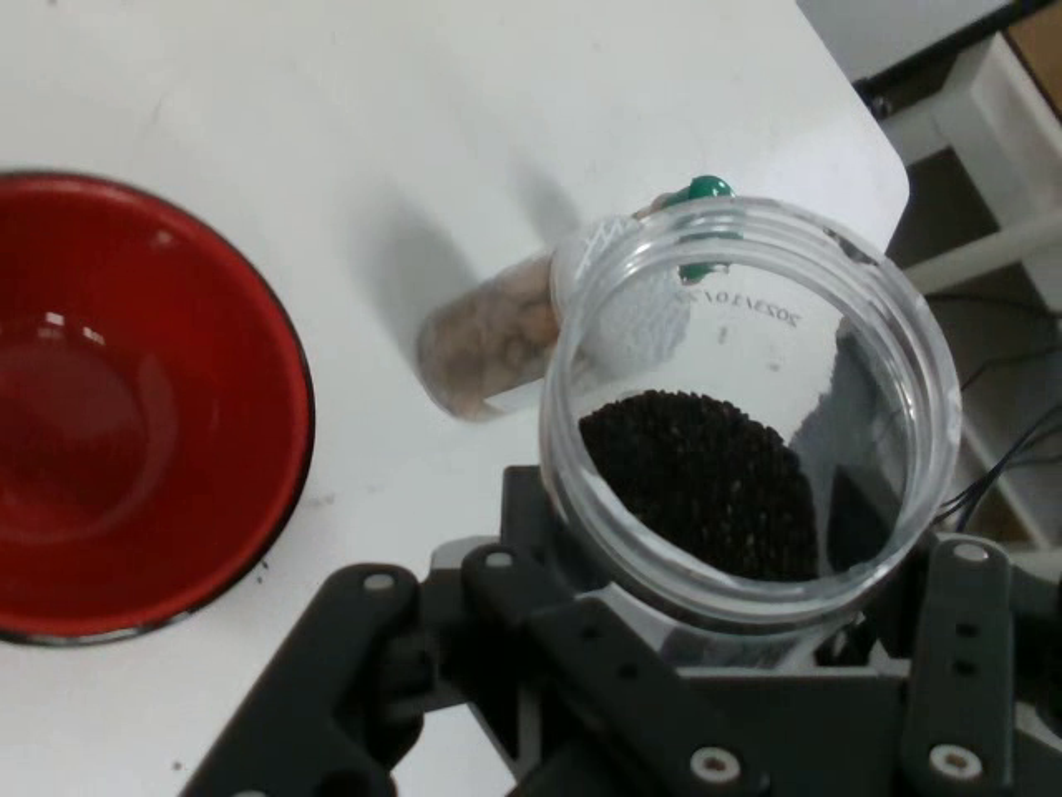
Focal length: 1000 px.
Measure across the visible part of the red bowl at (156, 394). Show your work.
True size ≈ 14.6 cm
Edges: (156, 198), (156, 625)
Size in pixels = 625 - 198 = 427 px
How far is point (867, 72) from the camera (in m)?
0.93
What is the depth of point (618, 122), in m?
0.61
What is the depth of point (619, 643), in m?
0.11
